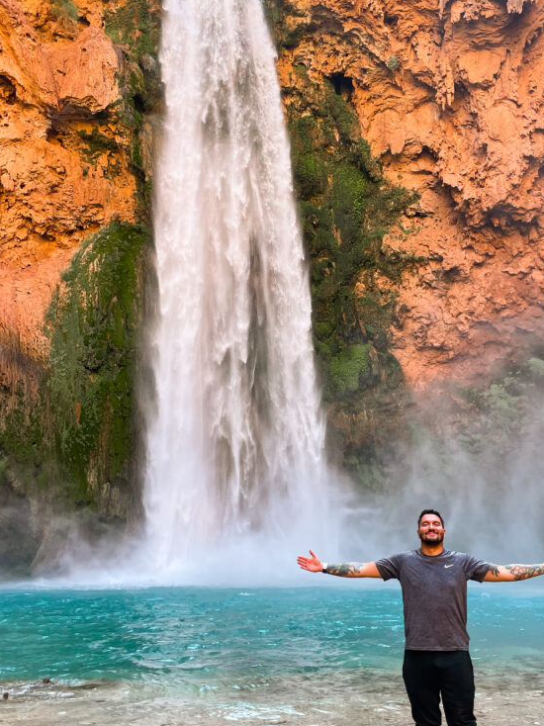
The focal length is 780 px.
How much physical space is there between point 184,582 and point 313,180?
42.2 ft

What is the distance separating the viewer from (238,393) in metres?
20.0

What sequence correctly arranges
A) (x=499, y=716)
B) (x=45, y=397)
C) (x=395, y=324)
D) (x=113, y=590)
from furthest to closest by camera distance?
(x=395, y=324) → (x=45, y=397) → (x=113, y=590) → (x=499, y=716)

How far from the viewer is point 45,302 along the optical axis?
2027 centimetres

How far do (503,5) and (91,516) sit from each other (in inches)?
741

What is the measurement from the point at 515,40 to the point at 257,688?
22285 millimetres

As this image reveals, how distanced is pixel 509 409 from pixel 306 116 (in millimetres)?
10808

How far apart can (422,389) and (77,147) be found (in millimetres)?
12113

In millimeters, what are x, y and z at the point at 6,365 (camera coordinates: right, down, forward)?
(-6457, 59, 19052)

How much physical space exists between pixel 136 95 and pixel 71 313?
6.59 meters

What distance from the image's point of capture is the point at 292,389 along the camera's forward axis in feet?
68.9

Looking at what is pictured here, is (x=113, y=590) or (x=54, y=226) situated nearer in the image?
(x=113, y=590)

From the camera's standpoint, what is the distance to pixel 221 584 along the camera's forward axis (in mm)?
16280

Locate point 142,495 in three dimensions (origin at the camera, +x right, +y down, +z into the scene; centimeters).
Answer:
(-313, 320, 1898)

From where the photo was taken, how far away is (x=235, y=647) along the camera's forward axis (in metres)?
9.59

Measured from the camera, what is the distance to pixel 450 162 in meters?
24.0

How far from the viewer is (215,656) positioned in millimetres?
9044

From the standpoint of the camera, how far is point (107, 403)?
64.4 feet

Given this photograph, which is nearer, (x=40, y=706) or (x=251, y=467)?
(x=40, y=706)

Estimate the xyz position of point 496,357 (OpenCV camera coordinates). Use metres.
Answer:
(6.79, -0.17, 23.57)

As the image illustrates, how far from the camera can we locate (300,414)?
2100 cm

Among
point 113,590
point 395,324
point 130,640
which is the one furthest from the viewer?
point 395,324

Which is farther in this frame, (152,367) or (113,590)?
(152,367)
